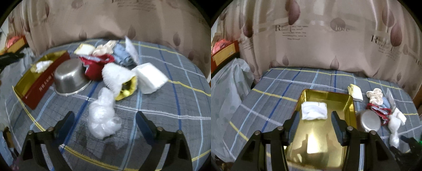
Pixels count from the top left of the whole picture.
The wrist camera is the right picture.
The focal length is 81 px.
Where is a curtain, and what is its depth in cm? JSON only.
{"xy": [316, 39], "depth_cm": 33.5}
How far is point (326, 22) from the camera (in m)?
0.276
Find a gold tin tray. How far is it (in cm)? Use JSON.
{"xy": [350, 105], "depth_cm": 25.4}
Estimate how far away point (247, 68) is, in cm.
54.2
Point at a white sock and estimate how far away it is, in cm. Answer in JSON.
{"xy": [314, 110], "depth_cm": 23.7}
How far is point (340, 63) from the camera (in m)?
0.416
